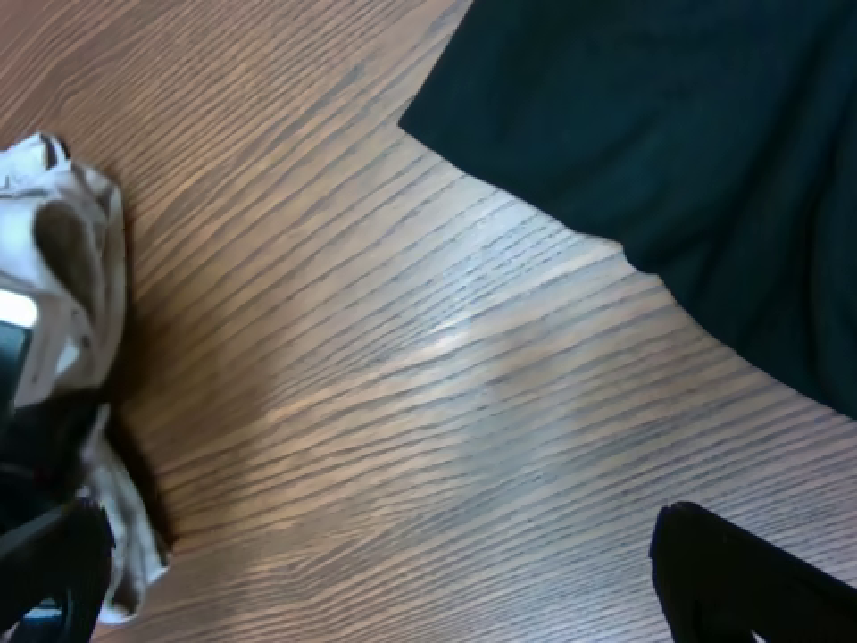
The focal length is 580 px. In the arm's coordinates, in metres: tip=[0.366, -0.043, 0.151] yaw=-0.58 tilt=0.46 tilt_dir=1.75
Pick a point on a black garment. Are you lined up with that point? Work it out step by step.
Black garment: pixel (725, 131)
Spot straight below the gripper: (503, 366)
Error right in the picture: about 0.076 m
Error up in the picture: about 0.089 m
Picture right, in the arm's axes = (cos(yaw), sin(yaw)) = (cos(-0.58), sin(-0.58)) = (0.836, -0.548)
Picture up, in the arm's axes = (-sin(yaw), cos(yaw)) = (0.548, 0.836)
Move = error right * picture right + error up * picture up = 0.076 * (0.836, -0.548) + 0.089 * (0.548, 0.836) = (0.112, 0.033) m
Target = tip + move = (0.366, -0.043) + (0.112, 0.033) = (0.478, -0.010) m
Distance to move = sqrt(0.112^2 + 0.033^2) = 0.117 m
Lined up (within 0.02 m)? 0.117 >= 0.02, so no
